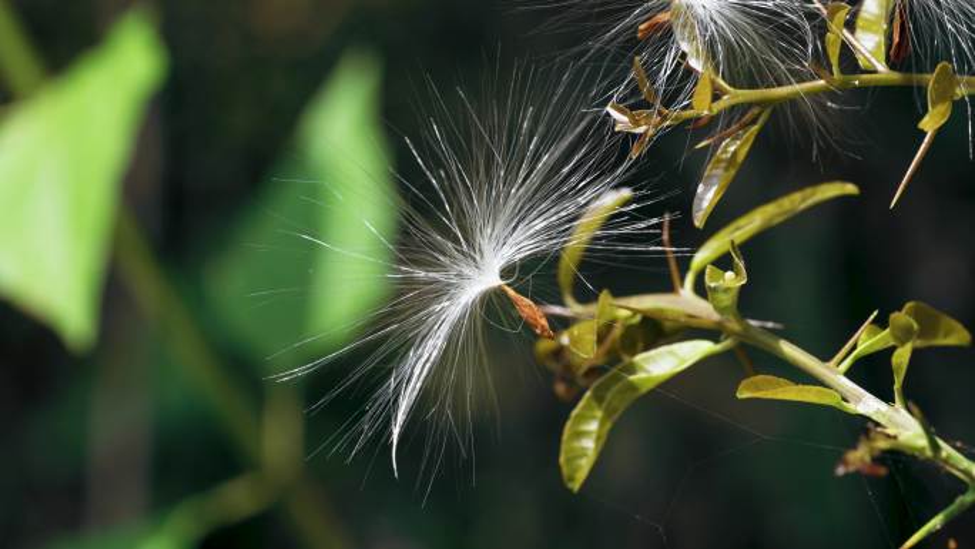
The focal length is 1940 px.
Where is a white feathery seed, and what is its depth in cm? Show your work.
Location: (478, 251)
Edge pixels: (352, 454), (580, 77)
Apparent span = sqrt((580 - 352)**2 + (454 - 77)**2) = 441 px
Real span ~ 4.9 cm
Depth = focal length * real span / apparent span = 1940 * 4.9 / 441 = 21.6 cm
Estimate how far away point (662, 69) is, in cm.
19.1
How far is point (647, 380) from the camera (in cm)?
19.2
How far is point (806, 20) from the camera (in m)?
0.19
